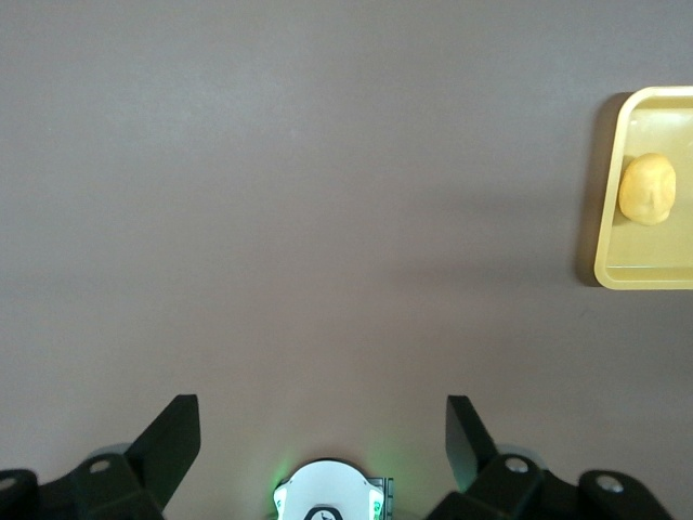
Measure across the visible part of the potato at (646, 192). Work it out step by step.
True span ≈ 9.0 cm
Opposite edges: (641, 223), (654, 153)
Span in the image = √((654 - 641)² + (223 - 153)²) = 71 px
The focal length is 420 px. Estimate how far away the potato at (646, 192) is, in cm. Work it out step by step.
Distance from the camera = focal length × true span / span in the image = 420 × 9.0 / 71 = 53.2 cm
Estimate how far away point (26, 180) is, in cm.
59.7
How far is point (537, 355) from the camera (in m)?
0.64
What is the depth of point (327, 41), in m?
0.53
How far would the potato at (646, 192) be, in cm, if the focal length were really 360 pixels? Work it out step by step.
Distance from the camera = focal length × true span / span in the image = 360 × 9.0 / 71 = 45.6 cm
